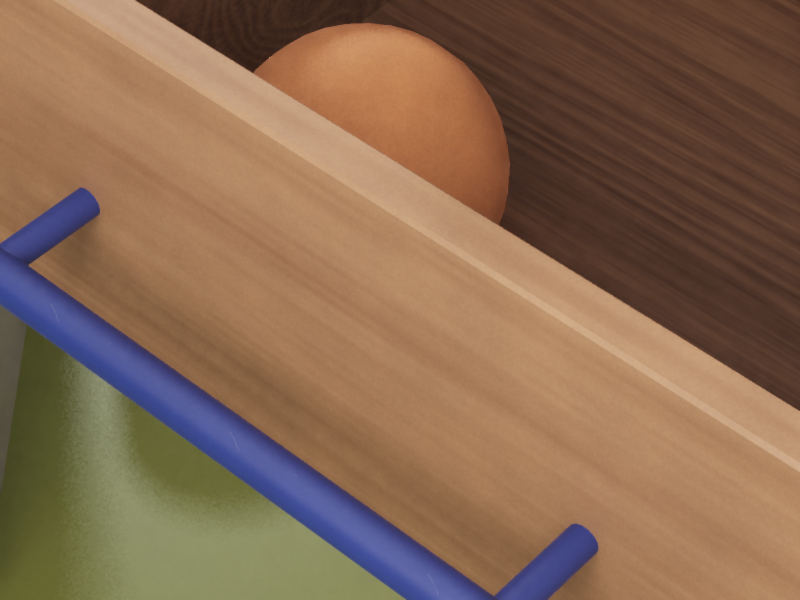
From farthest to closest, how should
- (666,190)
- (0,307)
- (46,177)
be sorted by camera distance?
(0,307), (666,190), (46,177)

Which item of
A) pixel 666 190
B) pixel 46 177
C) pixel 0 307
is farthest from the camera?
pixel 0 307

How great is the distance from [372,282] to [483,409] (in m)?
0.035

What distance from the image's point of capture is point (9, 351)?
3.190 ft

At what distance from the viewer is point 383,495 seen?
0.555m

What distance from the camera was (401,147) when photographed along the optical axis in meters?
0.579

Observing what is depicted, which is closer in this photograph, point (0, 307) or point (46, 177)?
point (46, 177)

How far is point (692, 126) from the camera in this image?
68.1 centimetres

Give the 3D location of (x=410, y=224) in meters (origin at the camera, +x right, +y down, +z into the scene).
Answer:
(0.002, -0.015, 0.486)

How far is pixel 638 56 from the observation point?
701 mm

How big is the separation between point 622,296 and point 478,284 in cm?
16.1

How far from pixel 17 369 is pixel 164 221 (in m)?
0.453

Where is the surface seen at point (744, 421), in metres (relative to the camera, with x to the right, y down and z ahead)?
(0.063, 0.022, 0.450)

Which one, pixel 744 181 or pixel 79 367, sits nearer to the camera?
pixel 744 181

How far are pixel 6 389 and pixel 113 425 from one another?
0.149ft

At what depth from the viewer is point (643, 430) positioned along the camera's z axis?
1.541ft

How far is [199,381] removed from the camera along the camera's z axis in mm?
586

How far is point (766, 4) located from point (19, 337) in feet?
1.305

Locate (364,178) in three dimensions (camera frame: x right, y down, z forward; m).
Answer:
(-0.007, -0.025, 0.494)

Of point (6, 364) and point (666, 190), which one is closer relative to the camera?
point (666, 190)

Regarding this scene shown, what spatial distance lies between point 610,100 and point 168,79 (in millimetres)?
202

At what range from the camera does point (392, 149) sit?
22.77 inches

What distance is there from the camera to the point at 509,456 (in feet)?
1.668
